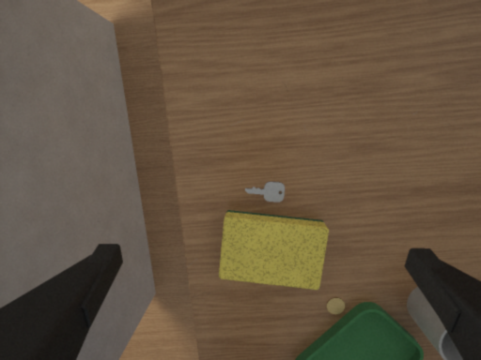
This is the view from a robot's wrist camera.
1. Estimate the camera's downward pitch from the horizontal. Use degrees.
78°
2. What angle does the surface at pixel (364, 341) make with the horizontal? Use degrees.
0°
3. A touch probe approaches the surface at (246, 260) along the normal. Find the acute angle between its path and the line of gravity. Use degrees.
0°
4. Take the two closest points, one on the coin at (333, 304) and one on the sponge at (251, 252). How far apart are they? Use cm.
3.3 cm
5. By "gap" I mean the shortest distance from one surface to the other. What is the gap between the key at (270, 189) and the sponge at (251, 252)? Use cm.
1.5 cm
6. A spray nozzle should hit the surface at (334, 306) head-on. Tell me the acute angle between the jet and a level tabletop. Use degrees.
90°
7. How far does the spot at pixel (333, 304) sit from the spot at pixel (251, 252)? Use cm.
12.2 cm
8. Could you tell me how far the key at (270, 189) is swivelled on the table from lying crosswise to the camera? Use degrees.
4°
